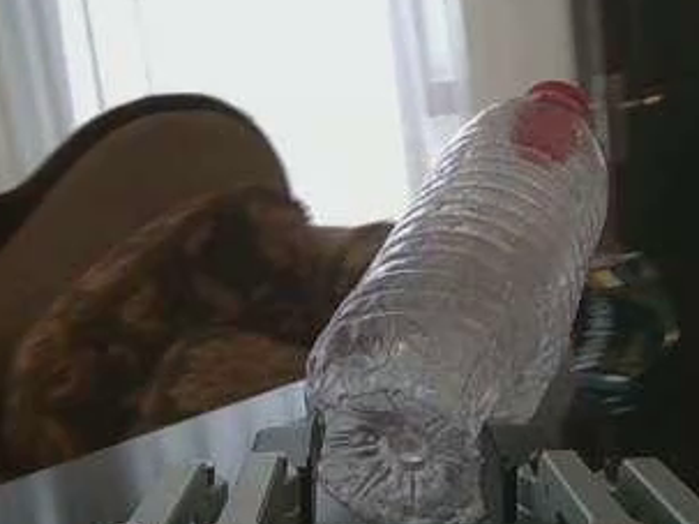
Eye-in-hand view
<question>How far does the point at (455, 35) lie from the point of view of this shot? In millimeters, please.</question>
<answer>That's 3326 mm.</answer>
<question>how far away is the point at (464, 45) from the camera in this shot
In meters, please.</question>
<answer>Depth: 2.727 m.</answer>
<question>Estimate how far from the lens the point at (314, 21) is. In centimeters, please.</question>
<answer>I'd estimate 295.6 cm.</answer>
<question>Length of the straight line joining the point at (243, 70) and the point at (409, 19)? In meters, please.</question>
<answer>It's about 0.732 m.</answer>
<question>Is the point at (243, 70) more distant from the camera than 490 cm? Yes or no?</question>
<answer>No.</answer>
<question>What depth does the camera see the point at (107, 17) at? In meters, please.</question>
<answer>It's roughly 2.518 m from the lens.</answer>
